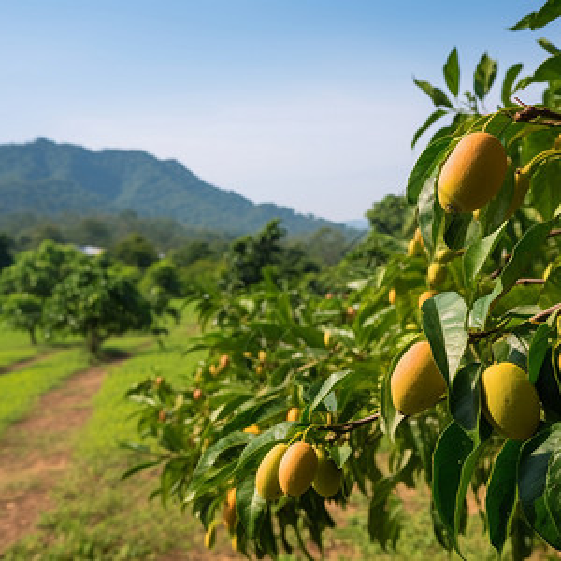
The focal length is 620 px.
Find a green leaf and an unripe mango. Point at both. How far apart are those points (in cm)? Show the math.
Green leaf: at (453, 475), depth ≈ 67.7 cm
Unripe mango: at (472, 172), depth ≈ 72.7 cm
Offset across the image ≈ 34.2 cm
Depth offset = 72.7 − 67.7 = 5.0 cm
Straight-line distance = √(offset across the image² + depth offset²) = √(34.2² + 5.0²) = 34.6 cm
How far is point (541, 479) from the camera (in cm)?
63.1
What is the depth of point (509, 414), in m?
0.650
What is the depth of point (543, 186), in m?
1.034
